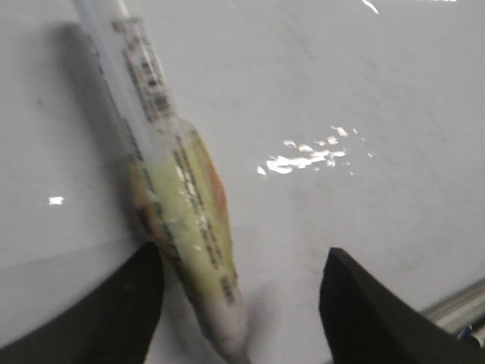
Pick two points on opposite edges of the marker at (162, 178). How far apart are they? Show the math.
Real size ~ 2.4 cm
Endpoints: (134, 191), (210, 158)
Apparent size = sqrt((210 - 134)**2 + (191 - 158)**2) = 83 px
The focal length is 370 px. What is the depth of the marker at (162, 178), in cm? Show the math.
Depth = focal length * real size / apparent size = 370 * 2.4 / 83 = 10.7 cm
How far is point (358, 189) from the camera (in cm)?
16.6
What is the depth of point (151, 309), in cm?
11.2
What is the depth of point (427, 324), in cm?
7.6
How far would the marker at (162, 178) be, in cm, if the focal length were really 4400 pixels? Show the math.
Depth = focal length * real size / apparent size = 4400 * 2.4 / 83 = 127.2 cm
